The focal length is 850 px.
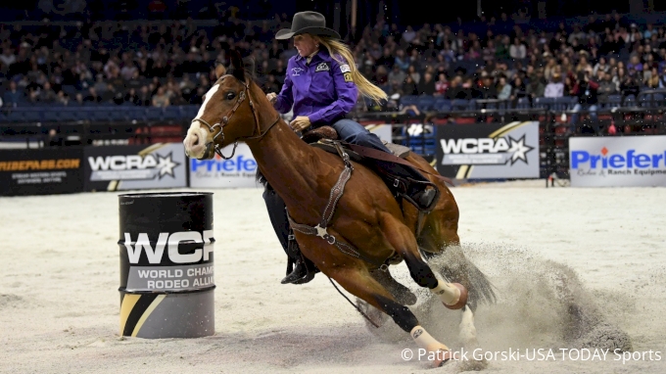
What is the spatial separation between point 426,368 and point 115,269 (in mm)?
5285

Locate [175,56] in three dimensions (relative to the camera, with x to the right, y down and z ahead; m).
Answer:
(-5.26, -4.38, 28.38)

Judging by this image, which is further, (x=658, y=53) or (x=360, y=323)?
(x=658, y=53)

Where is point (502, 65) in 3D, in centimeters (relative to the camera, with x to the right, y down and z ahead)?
(455, -326, 2269)

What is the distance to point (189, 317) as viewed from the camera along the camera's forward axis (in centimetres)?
605

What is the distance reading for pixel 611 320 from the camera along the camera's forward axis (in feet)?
19.9

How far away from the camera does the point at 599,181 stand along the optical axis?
53.3 ft

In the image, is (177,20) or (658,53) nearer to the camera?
(658,53)

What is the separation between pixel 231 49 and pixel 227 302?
9.93ft

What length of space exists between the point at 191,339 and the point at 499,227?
622 cm

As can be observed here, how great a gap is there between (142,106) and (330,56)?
19965 mm

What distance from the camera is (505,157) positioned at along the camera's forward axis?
17297 millimetres

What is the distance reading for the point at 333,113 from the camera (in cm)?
555

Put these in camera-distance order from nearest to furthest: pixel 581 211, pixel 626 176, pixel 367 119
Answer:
pixel 581 211 → pixel 626 176 → pixel 367 119

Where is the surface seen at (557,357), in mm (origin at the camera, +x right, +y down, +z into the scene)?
(1337, 1016, 5039)

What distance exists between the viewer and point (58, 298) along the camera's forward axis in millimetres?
7695

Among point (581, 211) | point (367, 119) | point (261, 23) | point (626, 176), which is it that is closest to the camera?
point (581, 211)

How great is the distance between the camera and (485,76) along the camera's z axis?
2148 centimetres

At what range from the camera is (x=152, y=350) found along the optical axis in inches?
222

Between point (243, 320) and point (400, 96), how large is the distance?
51.7 ft

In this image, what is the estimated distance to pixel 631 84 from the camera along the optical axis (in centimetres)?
1889

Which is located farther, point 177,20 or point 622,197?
point 177,20

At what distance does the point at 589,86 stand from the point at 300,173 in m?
15.4
